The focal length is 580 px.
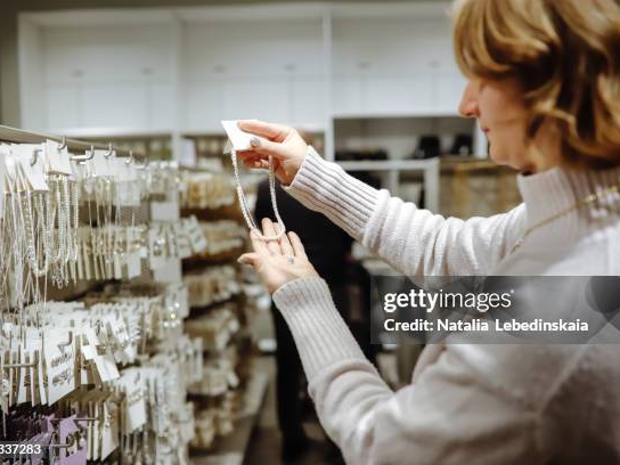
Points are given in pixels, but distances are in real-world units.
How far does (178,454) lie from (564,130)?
1.15 m

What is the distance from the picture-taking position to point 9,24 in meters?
3.56

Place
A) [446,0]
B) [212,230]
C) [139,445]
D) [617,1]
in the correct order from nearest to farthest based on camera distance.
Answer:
[617,1]
[139,445]
[212,230]
[446,0]

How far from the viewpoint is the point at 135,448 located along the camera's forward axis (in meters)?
1.11

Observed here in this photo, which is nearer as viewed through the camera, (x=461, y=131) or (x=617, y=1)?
(x=617, y=1)

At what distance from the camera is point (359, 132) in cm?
381

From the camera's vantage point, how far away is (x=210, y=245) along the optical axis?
1910mm

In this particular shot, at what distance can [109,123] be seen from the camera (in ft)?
12.5

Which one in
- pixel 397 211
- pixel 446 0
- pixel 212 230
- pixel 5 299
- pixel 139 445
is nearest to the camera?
pixel 5 299

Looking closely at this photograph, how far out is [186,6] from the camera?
352 cm

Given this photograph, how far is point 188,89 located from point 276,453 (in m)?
2.50

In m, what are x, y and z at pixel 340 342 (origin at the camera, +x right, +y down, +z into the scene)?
(0.03, 0.12, 0.65)

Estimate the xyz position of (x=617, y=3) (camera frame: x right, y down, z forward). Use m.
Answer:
(0.28, -0.21, 0.53)

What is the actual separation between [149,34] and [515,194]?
2.80m

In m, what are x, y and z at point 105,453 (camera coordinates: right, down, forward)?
(-0.33, 0.36, 0.94)

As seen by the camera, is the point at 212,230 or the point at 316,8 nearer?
the point at 212,230

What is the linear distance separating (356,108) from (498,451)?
3.37 m

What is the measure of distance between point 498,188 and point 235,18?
2.46 metres

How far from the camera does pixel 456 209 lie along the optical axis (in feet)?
5.87

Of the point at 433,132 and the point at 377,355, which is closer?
the point at 377,355

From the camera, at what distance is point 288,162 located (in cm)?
90

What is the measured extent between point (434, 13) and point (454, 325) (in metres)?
3.36

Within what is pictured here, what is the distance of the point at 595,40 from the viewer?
1.69 ft
